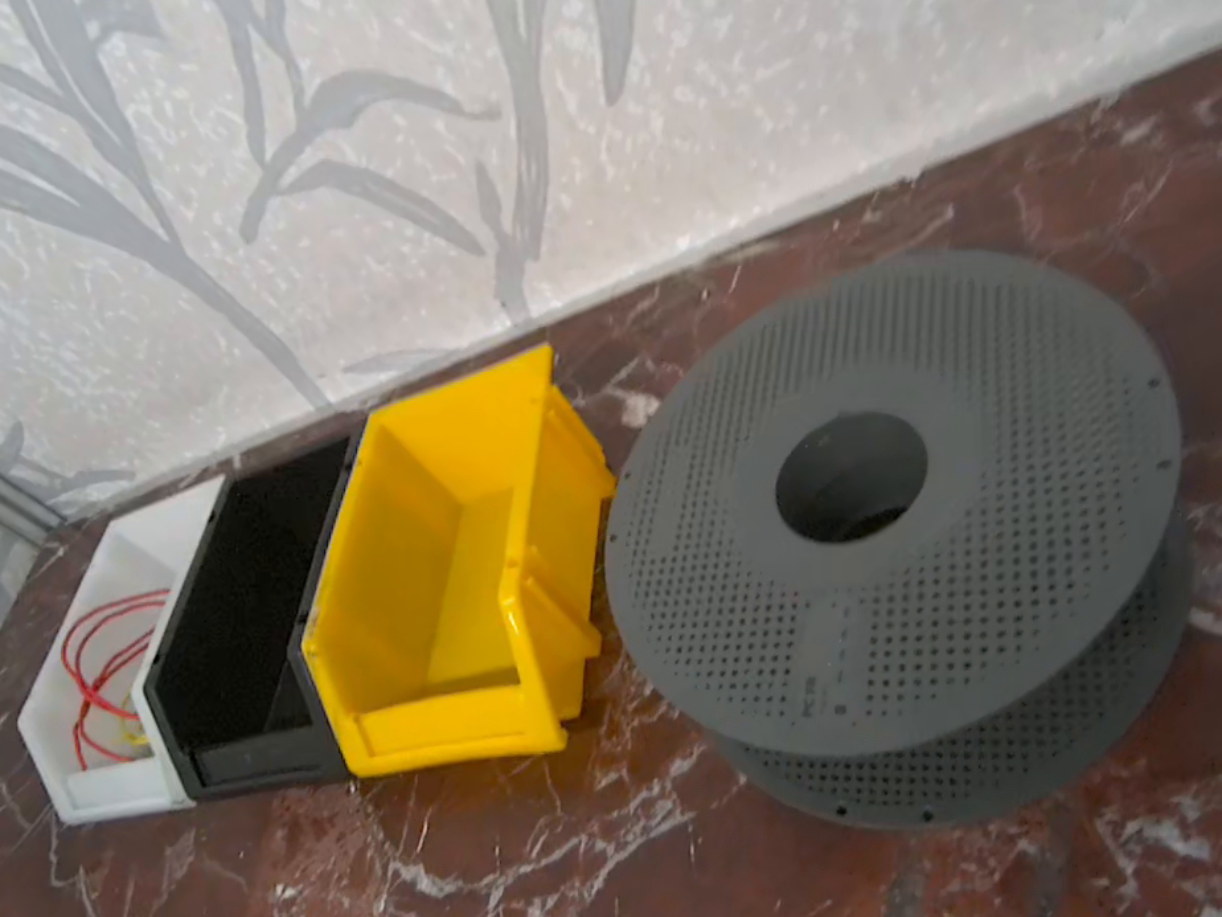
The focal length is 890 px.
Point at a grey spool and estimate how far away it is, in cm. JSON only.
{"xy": [988, 618], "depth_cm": 26.9}
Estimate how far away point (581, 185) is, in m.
0.567
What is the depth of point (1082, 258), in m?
0.400
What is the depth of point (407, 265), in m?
0.633
